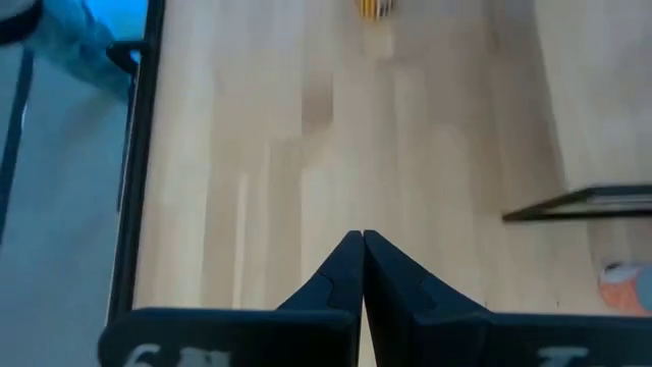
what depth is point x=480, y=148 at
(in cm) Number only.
46.2

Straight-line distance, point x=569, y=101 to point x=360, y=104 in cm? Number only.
26.1

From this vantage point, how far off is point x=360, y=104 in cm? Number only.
49.4

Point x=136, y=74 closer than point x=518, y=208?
No

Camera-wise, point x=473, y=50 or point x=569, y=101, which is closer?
point x=569, y=101

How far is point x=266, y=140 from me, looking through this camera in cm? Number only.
49.6

